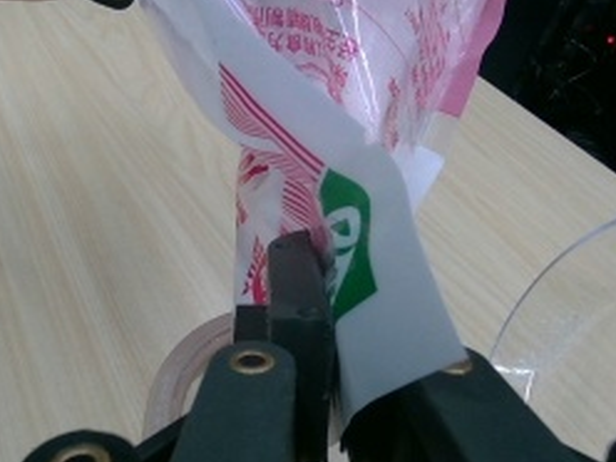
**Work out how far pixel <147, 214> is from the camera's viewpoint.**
The camera is 322 millimetres from pixel <147, 214>.

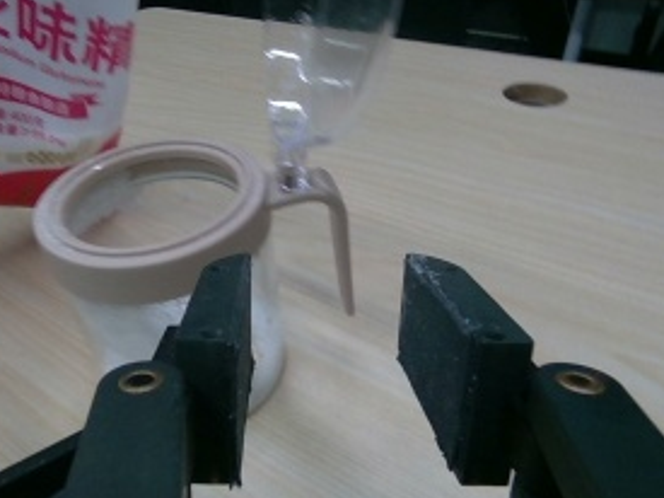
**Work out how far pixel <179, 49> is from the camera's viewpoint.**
The camera is 576 millimetres from pixel <179, 49>.

